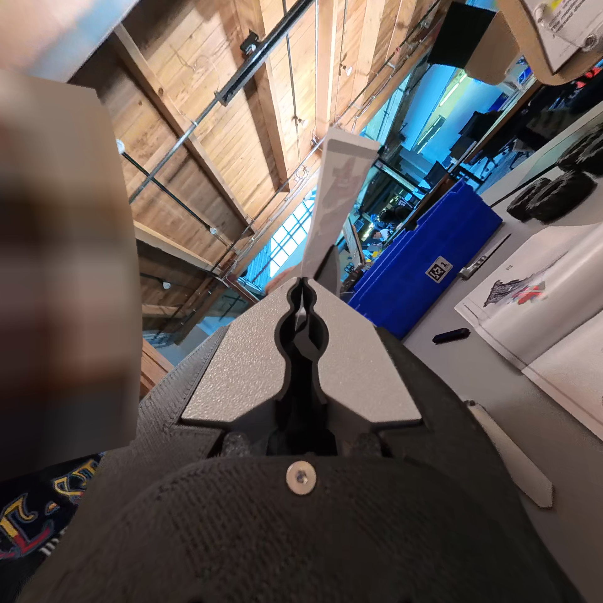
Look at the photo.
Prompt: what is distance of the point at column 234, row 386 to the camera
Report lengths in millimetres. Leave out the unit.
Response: 72

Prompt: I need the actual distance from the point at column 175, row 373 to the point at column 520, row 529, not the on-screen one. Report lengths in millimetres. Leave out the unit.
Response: 86

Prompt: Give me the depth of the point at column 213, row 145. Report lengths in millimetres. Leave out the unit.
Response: 3438

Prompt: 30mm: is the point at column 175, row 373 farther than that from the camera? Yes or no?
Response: yes

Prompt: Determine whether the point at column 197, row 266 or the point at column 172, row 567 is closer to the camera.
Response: point at column 172, row 567

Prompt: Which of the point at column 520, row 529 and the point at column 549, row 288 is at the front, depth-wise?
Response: point at column 520, row 529

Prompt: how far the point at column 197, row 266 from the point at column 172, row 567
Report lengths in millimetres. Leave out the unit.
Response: 4967

